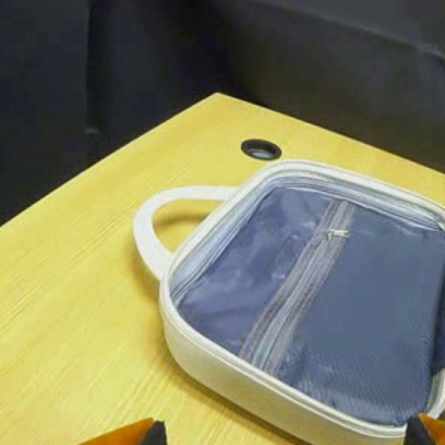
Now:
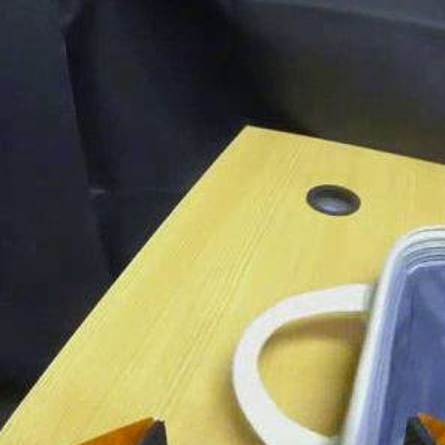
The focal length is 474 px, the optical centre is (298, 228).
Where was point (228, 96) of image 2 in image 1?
[207, 67]
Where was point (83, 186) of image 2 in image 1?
[79, 123]
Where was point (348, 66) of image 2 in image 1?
[299, 55]
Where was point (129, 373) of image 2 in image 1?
[74, 226]
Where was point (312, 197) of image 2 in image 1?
[246, 146]
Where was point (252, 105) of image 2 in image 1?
[223, 77]
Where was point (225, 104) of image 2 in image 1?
[204, 73]
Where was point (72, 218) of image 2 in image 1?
[65, 147]
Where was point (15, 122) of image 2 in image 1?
[38, 64]
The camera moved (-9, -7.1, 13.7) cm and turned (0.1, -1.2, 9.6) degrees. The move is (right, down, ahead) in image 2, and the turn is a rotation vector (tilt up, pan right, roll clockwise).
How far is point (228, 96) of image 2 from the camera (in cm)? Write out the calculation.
In image 1: (207, 67)
Lens distortion: too large to triangulate
Estimated depth ≈ 56.5 cm
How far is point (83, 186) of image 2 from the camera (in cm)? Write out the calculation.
In image 1: (79, 123)
Lens distortion: too large to triangulate
Estimated depth ≈ 57.7 cm
